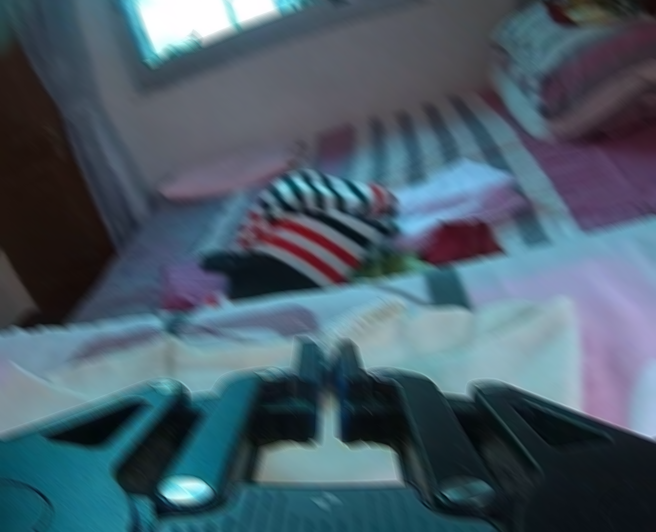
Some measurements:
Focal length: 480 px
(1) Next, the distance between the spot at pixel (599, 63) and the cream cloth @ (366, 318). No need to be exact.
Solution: 1015 mm
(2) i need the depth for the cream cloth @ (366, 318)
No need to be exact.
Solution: 311 mm
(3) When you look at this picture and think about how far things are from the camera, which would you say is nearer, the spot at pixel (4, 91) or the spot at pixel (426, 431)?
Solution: the spot at pixel (426, 431)
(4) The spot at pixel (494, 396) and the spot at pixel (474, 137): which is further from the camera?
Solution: the spot at pixel (474, 137)
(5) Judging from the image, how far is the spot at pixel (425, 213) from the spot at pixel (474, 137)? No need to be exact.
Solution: 472 mm
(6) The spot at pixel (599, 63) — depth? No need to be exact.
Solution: 930 mm
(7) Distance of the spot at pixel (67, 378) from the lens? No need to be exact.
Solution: 363 mm
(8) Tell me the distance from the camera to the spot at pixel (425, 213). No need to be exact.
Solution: 902 mm
